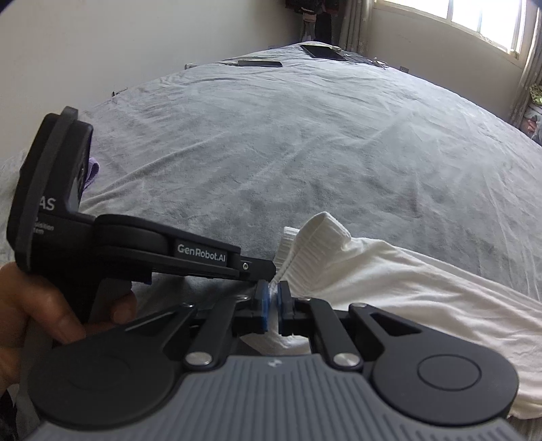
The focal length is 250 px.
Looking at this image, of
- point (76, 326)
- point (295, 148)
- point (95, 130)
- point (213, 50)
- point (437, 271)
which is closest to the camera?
point (76, 326)

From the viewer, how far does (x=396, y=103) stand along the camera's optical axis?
22.55 inches

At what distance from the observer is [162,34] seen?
1030mm

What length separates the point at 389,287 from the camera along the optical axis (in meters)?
0.181

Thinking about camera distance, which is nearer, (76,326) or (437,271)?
(76,326)

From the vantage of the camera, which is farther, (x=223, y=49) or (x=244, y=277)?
(x=223, y=49)

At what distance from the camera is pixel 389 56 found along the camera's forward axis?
170.4cm

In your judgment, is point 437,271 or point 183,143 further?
point 183,143

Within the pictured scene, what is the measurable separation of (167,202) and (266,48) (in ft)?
6.695

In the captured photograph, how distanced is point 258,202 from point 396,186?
7.45 inches

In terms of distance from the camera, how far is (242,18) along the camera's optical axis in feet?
4.480

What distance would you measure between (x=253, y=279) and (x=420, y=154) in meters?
0.382

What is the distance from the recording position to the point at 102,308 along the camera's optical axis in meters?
0.117

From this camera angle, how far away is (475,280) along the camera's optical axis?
0.684 feet

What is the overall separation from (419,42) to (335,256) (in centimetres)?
237.9

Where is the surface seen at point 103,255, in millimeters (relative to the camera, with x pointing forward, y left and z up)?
(92, 74, -13)

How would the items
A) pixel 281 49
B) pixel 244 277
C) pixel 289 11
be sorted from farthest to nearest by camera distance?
pixel 289 11
pixel 281 49
pixel 244 277

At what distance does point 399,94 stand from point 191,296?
809 millimetres

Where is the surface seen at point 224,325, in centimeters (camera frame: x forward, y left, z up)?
(7.6, 1.6, -3.2)

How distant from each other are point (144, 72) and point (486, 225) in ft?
5.201

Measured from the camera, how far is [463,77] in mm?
1389

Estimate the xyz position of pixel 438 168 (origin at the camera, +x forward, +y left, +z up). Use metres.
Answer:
(0.359, -0.287, 0.098)

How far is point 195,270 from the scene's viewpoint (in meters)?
0.124
